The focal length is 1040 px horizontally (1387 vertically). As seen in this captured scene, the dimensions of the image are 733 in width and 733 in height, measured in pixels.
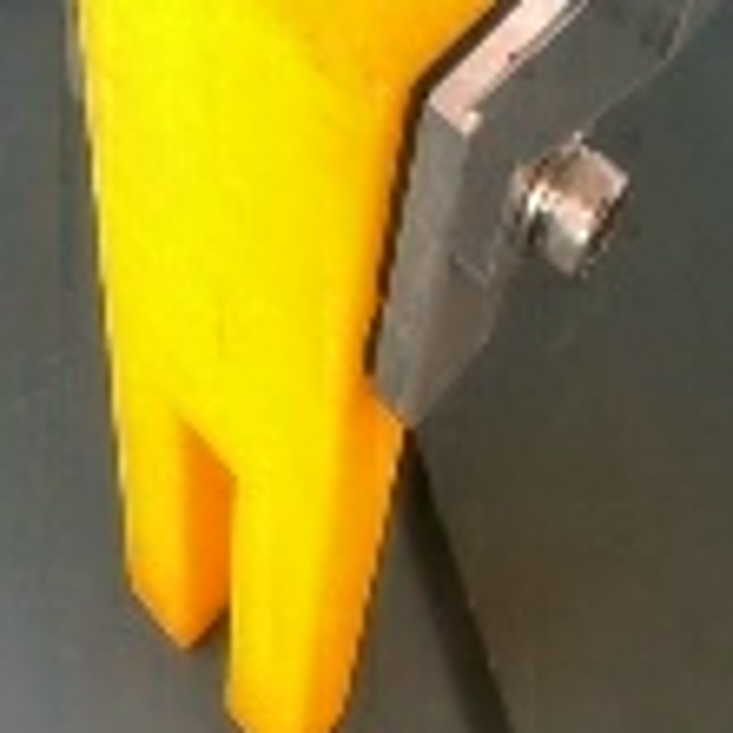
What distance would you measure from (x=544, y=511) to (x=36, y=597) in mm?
117

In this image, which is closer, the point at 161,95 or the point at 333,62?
the point at 333,62

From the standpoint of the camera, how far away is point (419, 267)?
11.6 centimetres

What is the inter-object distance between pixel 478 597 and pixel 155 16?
141 mm

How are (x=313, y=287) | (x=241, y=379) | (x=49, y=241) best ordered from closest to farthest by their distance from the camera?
(x=313, y=287), (x=241, y=379), (x=49, y=241)

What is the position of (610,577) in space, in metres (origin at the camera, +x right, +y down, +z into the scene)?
(0.049, 0.033, 0.222)

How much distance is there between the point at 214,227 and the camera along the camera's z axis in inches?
5.42

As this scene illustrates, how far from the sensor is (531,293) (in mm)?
247

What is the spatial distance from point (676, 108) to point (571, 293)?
0.120ft

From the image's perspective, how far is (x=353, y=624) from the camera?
0.646 feet

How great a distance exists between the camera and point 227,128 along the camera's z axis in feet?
0.41

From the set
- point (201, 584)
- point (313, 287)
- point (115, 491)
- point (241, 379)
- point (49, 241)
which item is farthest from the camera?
point (49, 241)

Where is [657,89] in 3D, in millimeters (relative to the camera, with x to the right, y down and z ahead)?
(63, -46, 241)

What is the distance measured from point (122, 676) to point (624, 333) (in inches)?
4.90

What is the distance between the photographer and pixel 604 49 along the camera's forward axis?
0.11 metres

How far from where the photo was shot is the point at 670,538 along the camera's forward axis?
218mm

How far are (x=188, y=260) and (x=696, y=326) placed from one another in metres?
0.12

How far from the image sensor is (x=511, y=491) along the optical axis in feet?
0.78

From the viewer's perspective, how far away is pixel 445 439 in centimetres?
25.1

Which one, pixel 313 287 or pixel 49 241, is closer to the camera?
pixel 313 287

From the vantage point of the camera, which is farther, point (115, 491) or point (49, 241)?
point (49, 241)

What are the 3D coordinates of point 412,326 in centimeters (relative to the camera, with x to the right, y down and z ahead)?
(0.5, -0.3, 12.2)

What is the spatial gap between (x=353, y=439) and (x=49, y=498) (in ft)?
0.42
